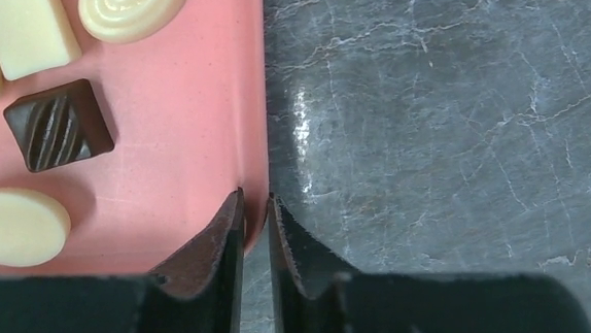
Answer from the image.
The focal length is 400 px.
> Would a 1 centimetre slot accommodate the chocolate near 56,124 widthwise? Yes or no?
No.
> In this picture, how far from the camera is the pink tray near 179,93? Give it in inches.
Approximately 5.7 inches.
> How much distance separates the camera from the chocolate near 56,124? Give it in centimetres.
The chocolate near 56,124 sits about 13.2 centimetres away.
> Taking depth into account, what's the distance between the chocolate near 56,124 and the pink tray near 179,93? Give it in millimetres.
Looks like 42 millimetres.
